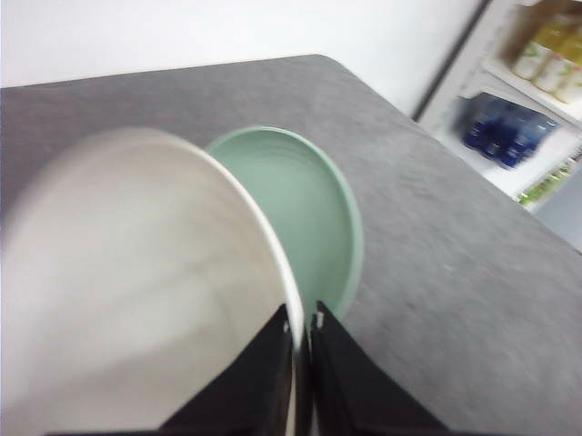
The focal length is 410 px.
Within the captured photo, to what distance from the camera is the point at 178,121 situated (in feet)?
1.965

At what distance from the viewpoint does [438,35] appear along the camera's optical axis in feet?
3.930

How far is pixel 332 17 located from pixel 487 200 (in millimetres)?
483

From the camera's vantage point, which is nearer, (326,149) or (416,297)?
(416,297)

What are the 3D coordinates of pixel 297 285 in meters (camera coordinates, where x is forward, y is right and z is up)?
(0.359, -0.004, -0.060)

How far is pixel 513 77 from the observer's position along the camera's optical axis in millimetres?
1359

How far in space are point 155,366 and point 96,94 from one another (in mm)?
519

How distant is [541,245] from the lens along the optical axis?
0.682 metres

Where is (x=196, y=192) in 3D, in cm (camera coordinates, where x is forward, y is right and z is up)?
(17.6, -4.5, 1.1)

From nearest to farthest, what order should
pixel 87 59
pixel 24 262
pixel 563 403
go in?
1. pixel 24 262
2. pixel 563 403
3. pixel 87 59

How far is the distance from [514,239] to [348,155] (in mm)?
299

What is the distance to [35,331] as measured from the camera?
0.197 meters

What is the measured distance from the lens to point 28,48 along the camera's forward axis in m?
0.515

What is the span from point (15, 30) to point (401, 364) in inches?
23.22

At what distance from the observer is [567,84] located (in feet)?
4.162

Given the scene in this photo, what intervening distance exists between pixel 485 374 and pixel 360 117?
495 millimetres

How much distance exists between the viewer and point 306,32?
2.749 feet

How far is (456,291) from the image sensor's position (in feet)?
1.786

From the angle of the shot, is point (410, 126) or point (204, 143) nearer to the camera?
point (204, 143)

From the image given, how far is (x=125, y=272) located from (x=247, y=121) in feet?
1.646

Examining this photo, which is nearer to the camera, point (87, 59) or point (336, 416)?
point (336, 416)

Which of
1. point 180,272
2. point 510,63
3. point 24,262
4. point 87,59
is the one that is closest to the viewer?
point 180,272

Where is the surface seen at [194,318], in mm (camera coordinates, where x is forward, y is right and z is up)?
(173, -45, -42)
